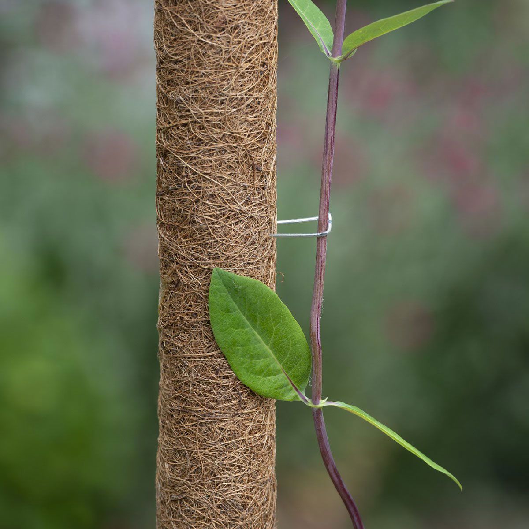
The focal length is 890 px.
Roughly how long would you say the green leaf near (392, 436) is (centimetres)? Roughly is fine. 5
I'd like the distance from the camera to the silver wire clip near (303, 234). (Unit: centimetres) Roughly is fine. 28
